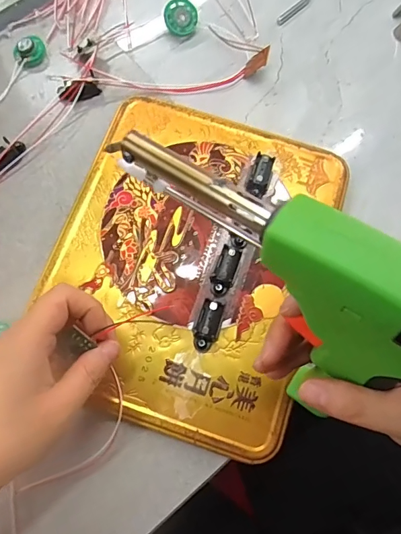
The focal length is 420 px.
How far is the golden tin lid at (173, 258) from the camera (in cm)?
30.7
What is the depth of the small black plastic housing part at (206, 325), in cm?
28.2
